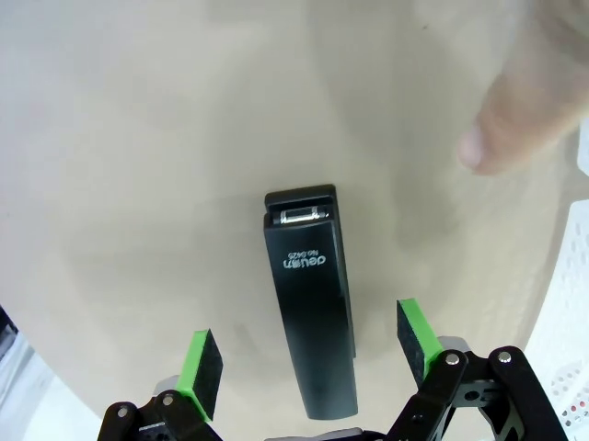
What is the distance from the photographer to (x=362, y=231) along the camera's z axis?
16.2 cm

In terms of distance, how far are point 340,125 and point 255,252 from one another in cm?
7.6

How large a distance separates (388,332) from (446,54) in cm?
16.1

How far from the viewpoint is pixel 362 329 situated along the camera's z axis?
197mm

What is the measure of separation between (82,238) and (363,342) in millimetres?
185

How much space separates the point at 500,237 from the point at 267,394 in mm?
200

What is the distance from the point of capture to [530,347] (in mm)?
208

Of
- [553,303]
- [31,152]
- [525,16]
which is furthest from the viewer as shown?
[553,303]

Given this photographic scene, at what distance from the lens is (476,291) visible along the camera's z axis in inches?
7.11

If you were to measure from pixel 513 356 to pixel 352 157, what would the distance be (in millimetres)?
102

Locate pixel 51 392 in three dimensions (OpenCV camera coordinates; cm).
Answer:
(-100.6, 68.9, 98.0)

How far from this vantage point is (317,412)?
15.4 centimetres

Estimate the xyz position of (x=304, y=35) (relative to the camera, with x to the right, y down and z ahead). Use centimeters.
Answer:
(0.3, -7.6, 11.8)

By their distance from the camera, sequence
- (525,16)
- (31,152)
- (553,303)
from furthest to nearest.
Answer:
(553,303)
(31,152)
(525,16)

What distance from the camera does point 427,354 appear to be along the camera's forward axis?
101 mm

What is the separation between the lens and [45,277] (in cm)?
18.8

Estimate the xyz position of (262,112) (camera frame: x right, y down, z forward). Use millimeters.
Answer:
(-14, -47, 134)

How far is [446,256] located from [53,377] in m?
1.52

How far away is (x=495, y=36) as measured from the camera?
0.364ft

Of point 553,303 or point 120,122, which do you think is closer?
point 120,122

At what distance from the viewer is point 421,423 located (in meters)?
0.07

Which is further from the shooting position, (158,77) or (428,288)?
(428,288)

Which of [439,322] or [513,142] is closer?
[513,142]
